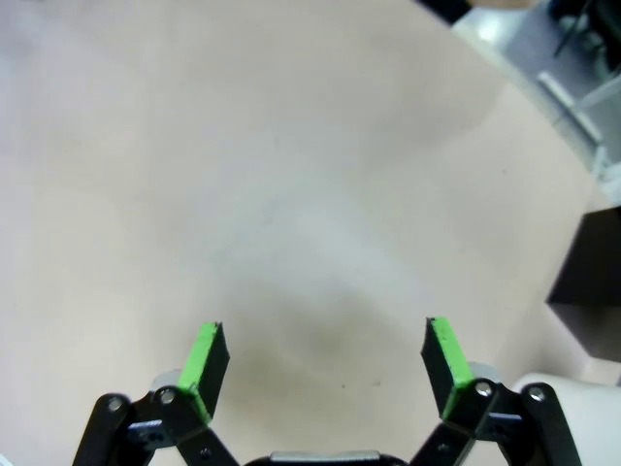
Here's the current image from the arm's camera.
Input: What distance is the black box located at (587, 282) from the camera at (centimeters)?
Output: Looks like 24 centimetres.
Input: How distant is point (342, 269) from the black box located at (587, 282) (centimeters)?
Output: About 22 centimetres apart.
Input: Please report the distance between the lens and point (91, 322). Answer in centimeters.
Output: About 23 centimetres.
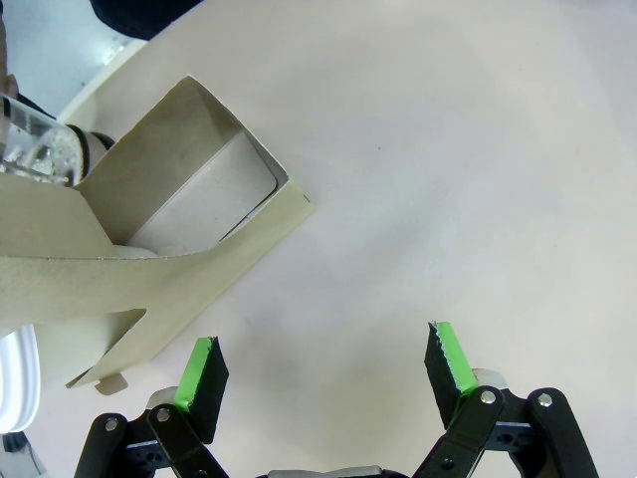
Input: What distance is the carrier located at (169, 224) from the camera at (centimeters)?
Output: Looks like 26 centimetres.
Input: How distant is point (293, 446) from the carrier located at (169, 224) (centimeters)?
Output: About 19 centimetres apart.
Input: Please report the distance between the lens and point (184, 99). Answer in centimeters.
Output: About 19 centimetres.
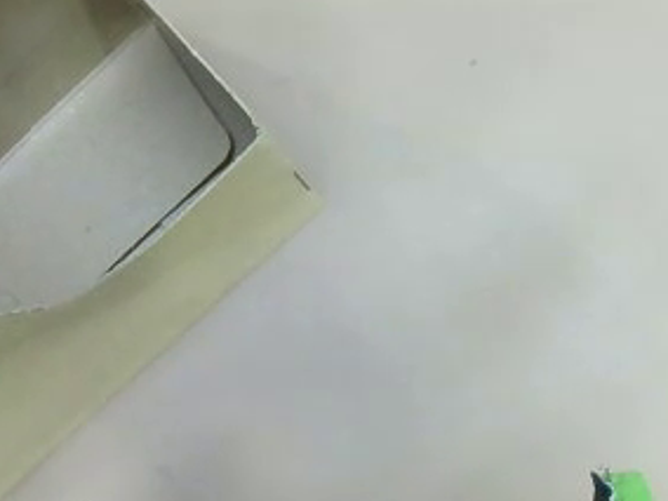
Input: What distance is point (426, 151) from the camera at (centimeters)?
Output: Looks like 25 centimetres.
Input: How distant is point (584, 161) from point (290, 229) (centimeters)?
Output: About 9 centimetres apart.
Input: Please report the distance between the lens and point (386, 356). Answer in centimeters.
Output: About 24 centimetres.
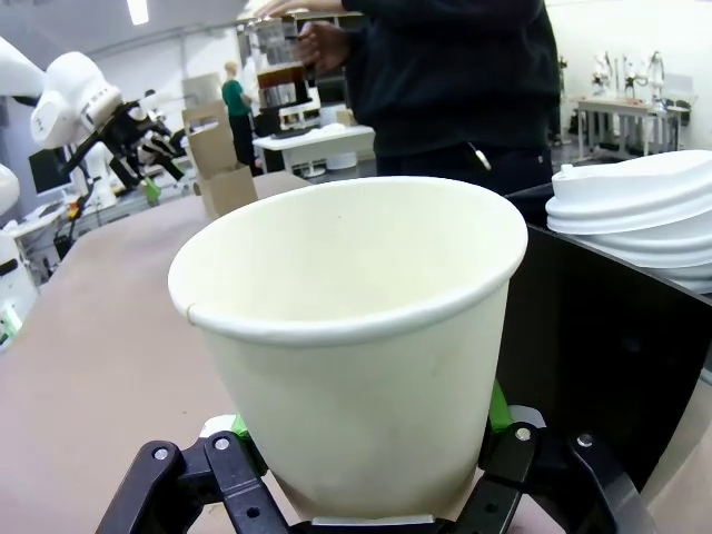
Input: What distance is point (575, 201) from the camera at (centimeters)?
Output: Looks like 14 centimetres.
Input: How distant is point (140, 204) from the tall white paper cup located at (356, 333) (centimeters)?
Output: About 235 centimetres apart.
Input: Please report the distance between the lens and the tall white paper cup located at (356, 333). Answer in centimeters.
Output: About 6 centimetres.
